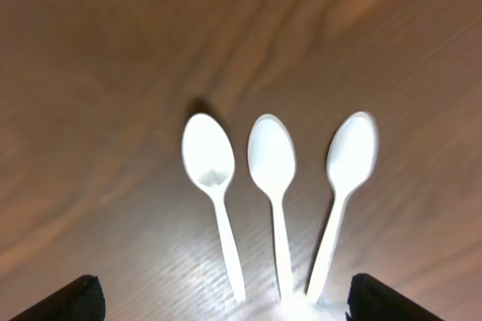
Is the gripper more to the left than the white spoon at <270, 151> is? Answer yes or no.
yes

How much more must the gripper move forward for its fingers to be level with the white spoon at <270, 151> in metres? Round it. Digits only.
0.18

